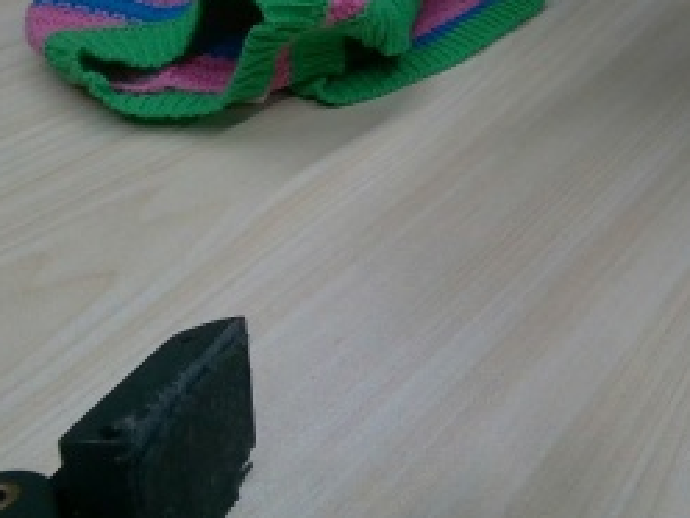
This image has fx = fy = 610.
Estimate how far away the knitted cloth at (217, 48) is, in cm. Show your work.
Physical span ≈ 17.5 cm
Opposite edges: (37, 48), (479, 48)
Apparent span = 479 - 37 = 442 px
Depth = focal length * physical span / apparent span = 610 * 17.5 / 442 = 24.2 cm
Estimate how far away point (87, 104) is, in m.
0.228
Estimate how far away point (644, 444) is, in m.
0.161
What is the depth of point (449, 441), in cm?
15.8
